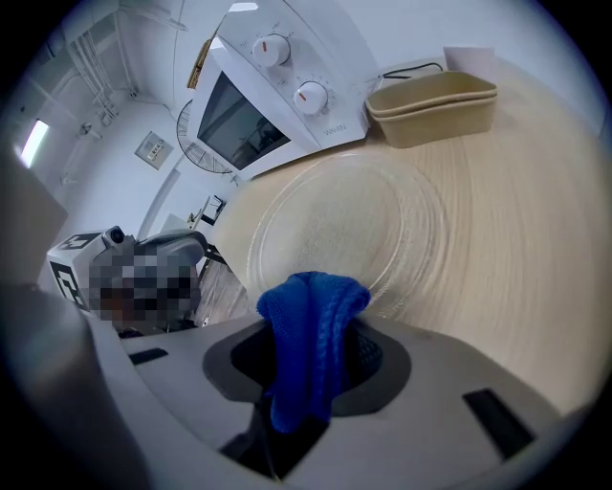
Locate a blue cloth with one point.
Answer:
[308,329]

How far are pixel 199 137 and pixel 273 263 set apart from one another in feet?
1.370

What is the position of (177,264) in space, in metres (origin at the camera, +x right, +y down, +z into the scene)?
(-0.117, 0.021, 0.102)

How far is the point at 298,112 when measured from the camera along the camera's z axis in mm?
168

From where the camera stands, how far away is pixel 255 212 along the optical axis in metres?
0.310

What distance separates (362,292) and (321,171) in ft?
0.656

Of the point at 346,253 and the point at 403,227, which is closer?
the point at 403,227

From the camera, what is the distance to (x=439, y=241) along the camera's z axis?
9.0cm

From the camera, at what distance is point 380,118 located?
0.409 ft

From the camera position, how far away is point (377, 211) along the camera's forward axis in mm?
135

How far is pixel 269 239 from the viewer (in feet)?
0.743

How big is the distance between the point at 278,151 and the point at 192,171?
2.832 metres

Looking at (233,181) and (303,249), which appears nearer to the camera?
(303,249)

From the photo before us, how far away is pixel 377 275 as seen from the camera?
11.0 cm

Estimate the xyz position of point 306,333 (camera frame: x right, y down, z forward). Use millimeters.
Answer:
(-2, 50, 71)

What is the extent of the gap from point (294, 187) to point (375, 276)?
20.7 centimetres

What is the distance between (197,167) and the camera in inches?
79.85

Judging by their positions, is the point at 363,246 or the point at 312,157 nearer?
the point at 363,246

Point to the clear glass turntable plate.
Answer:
(343, 226)
